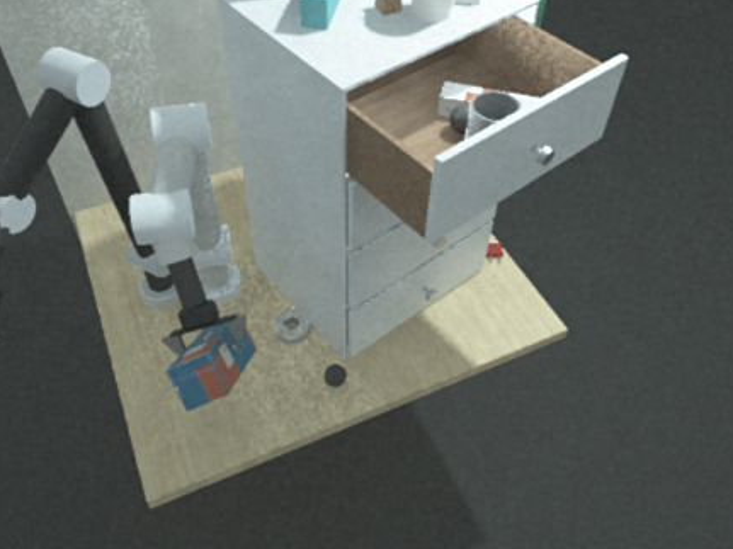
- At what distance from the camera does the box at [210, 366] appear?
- ~104 centimeters
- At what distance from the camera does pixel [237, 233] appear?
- ~157 centimeters
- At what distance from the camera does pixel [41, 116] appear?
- ~101 centimeters
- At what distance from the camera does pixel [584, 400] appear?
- ~213 centimeters
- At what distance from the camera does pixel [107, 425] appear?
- ~205 centimeters
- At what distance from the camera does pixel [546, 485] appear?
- ~196 centimeters
